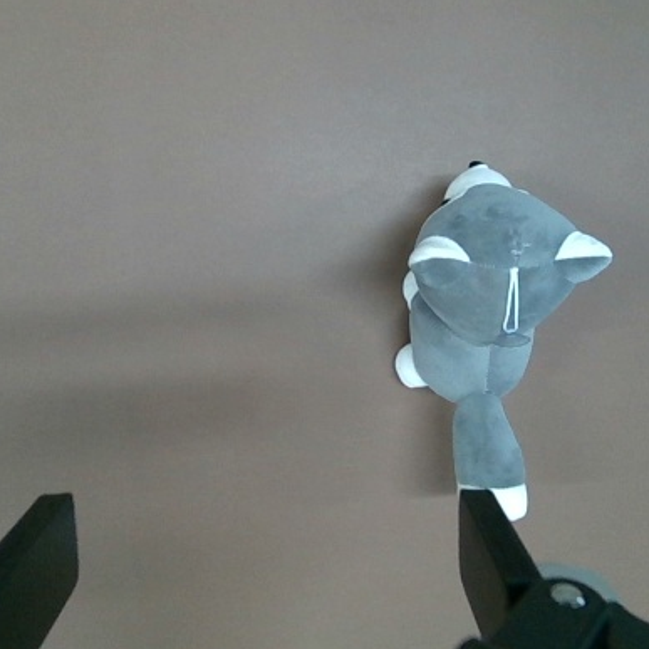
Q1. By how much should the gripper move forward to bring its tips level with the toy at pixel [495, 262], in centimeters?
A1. roughly 28.1 centimeters

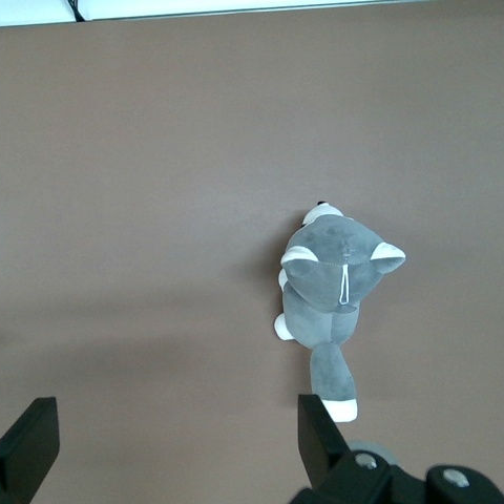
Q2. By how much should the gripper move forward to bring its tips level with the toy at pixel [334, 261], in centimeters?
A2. roughly 29.4 centimeters

